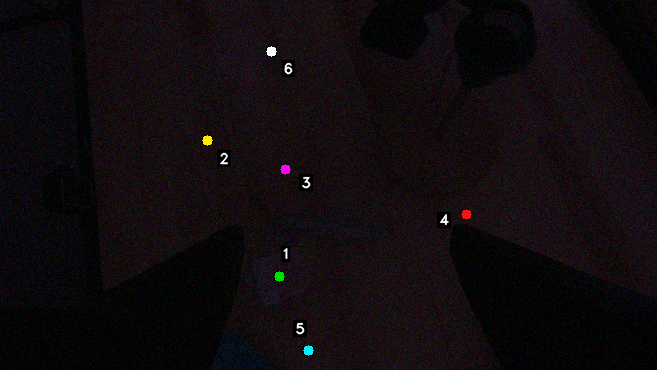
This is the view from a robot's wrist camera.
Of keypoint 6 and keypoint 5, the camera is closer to keypoint 5.
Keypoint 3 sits 43.9 cm from the camera.
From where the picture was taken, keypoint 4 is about 40.5 cm away.
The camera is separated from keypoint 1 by 38.0 cm.
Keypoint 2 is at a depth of 45.9 cm.
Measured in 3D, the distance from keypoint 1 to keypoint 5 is 8.9 cm.
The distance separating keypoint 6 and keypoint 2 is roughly 15.8 cm.
